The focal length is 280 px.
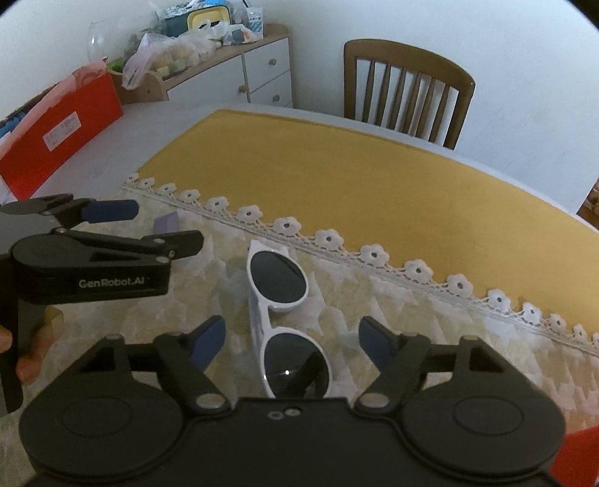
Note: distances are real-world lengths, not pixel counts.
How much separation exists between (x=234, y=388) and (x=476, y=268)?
19.2 cm

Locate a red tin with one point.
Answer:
(576, 461)

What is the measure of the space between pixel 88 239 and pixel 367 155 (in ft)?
0.841

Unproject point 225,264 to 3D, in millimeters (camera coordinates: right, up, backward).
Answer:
(-49, -6, -198)

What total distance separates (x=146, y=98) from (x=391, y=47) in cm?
68.7

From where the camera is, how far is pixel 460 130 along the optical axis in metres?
0.615

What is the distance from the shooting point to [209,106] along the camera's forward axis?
15.00 inches

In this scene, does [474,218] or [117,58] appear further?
[117,58]

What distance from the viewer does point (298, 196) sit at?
0.236m

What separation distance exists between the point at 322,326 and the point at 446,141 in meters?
0.759

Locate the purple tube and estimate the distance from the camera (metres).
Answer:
(167, 223), 0.207 metres

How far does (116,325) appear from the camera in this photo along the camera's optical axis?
0.171m

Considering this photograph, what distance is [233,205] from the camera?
23.4 cm

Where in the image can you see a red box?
(63, 130)

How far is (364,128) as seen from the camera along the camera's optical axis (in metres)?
0.304

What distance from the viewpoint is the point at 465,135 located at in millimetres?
773

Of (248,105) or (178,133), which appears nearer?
(178,133)

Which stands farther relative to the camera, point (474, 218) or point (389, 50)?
point (389, 50)

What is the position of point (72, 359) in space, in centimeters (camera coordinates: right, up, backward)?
(-17.1, -7.9, -15.3)

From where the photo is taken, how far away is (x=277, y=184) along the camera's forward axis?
24.7 cm
